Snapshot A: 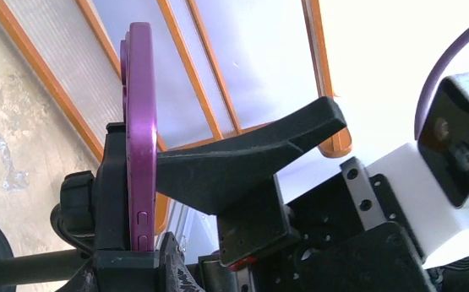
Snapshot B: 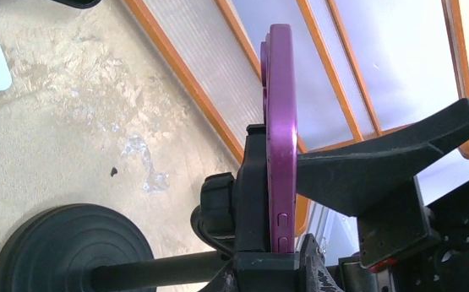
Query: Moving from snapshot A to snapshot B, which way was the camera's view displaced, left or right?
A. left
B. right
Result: A
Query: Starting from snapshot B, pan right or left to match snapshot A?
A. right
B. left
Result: A
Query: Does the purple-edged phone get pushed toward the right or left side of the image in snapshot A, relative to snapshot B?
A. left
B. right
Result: A
